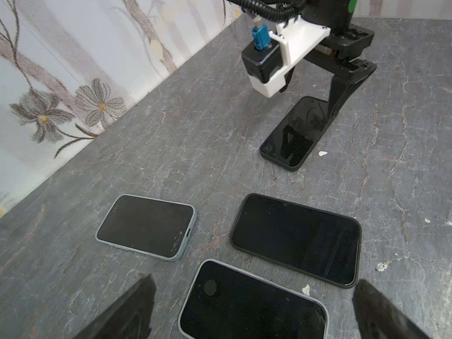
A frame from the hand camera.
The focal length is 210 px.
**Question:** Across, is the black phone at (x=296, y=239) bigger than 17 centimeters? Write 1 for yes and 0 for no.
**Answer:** 0

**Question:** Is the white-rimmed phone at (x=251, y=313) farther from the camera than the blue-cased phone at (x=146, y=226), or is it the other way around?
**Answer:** The blue-cased phone.

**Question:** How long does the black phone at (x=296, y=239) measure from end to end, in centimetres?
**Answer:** 15.0 centimeters.

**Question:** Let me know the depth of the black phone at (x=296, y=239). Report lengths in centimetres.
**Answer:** 24.8 centimeters.

